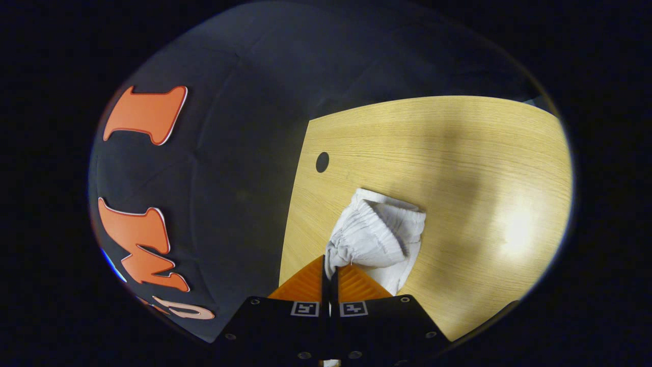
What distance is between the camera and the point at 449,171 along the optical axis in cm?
16.5

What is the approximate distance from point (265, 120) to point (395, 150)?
1.240 ft

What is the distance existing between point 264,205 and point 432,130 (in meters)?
0.49

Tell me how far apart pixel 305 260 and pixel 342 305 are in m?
0.37

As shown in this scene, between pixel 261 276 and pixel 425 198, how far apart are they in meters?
0.60

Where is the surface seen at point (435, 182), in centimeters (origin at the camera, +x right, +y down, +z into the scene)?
(14.2, -0.8, 18.0)

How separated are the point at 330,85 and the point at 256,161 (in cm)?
37.1

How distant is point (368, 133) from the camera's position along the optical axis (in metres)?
0.29

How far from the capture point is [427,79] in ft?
1.33

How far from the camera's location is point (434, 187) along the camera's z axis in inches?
7.10

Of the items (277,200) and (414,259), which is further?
(277,200)

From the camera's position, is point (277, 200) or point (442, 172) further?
point (277, 200)

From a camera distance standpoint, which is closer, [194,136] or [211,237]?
[194,136]

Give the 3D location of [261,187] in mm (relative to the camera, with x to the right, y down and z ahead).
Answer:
(-201, 0, 468)

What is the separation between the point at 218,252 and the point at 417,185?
0.59 meters

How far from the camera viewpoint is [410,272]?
0.579 ft

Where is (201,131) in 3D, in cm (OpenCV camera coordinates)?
(-32.8, -16.6, 30.8)

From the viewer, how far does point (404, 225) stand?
0.17 meters

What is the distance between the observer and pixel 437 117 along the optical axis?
0.586ft

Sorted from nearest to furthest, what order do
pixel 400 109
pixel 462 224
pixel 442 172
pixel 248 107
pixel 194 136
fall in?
pixel 462 224
pixel 442 172
pixel 400 109
pixel 194 136
pixel 248 107

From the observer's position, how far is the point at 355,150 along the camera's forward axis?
317 mm

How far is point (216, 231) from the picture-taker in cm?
40.7

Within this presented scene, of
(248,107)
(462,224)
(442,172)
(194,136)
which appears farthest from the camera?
(248,107)
